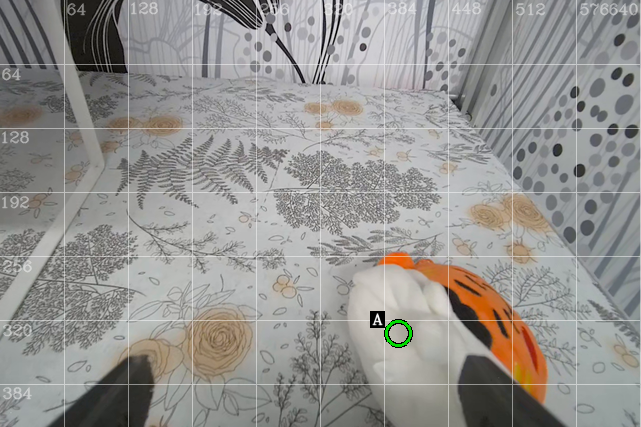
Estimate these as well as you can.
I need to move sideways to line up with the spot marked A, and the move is 39 mm to the right.
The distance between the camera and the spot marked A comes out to 149 mm.
